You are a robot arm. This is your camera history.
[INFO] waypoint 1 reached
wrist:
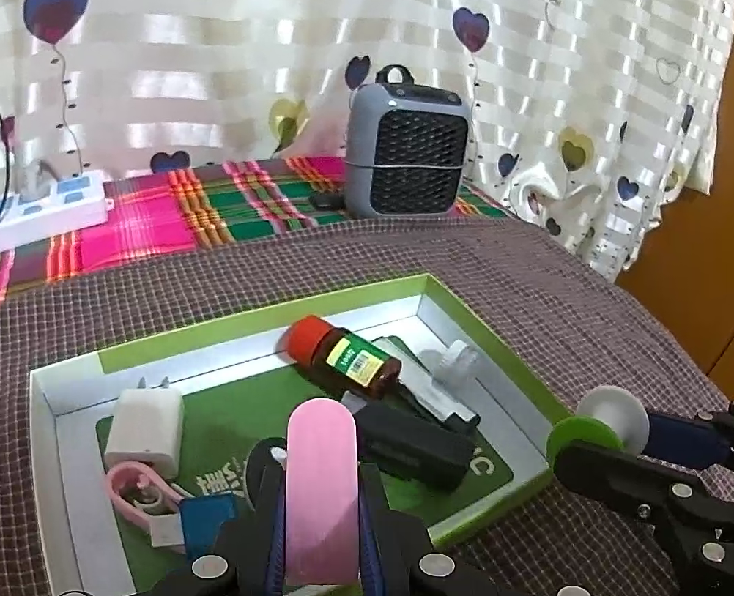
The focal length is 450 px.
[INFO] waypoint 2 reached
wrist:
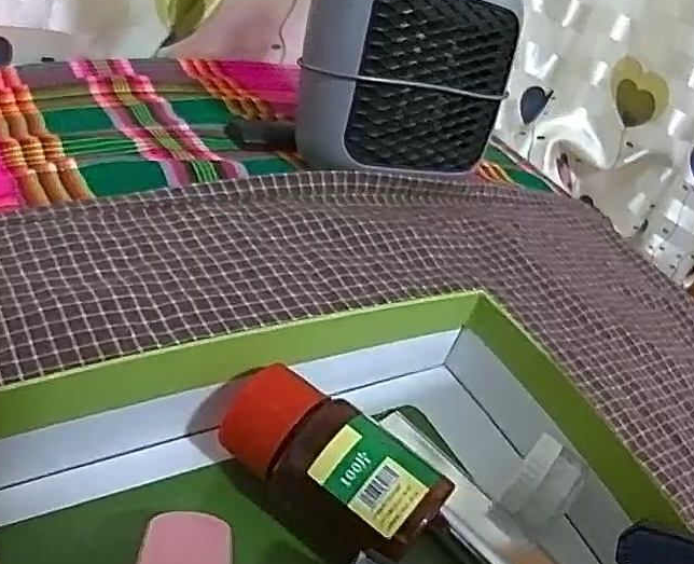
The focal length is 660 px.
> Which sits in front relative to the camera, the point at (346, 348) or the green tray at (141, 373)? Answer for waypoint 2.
The green tray at (141, 373).
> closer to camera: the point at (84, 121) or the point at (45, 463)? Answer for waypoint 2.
The point at (45, 463).
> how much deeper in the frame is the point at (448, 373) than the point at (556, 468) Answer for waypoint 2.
5.7 centimetres.
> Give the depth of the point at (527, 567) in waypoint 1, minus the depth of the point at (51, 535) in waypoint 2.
3.6 centimetres.
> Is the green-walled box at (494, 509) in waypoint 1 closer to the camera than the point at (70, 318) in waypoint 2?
Yes.
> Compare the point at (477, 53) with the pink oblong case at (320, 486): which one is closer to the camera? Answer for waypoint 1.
The pink oblong case at (320, 486).
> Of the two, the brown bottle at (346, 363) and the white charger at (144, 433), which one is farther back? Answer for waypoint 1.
The brown bottle.
